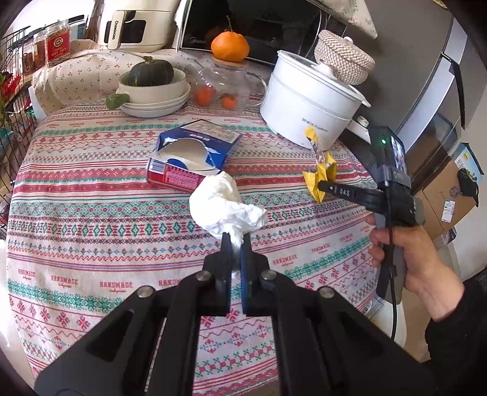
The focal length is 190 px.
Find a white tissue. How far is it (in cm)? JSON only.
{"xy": [217, 209], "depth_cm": 11.5}
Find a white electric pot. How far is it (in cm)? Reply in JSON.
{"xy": [305, 94], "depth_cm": 30.3}
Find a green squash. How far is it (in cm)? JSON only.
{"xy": [151, 72], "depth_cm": 28.2}
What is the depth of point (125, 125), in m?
0.301
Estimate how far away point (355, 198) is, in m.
0.176
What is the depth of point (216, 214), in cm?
11.5
